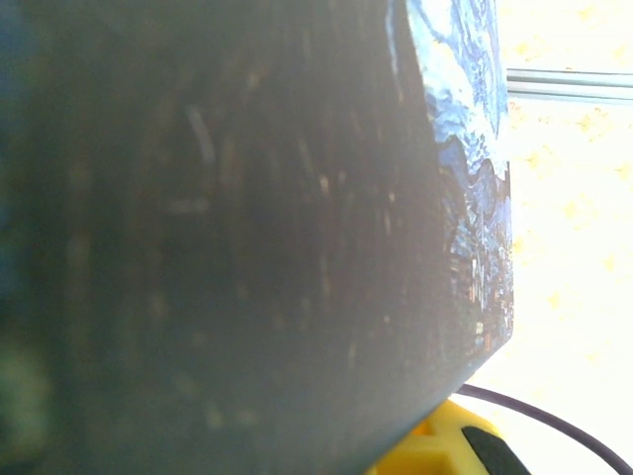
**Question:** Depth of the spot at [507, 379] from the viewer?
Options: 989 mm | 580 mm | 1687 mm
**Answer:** 580 mm

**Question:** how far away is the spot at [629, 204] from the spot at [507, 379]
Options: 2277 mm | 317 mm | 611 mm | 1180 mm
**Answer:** 317 mm

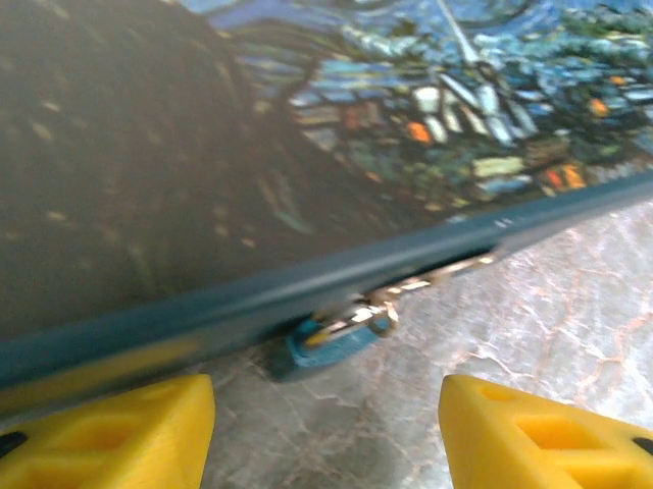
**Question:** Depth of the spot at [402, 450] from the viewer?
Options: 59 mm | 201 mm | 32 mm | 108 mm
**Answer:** 108 mm

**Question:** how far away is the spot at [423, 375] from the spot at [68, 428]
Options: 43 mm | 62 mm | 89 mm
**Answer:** 89 mm

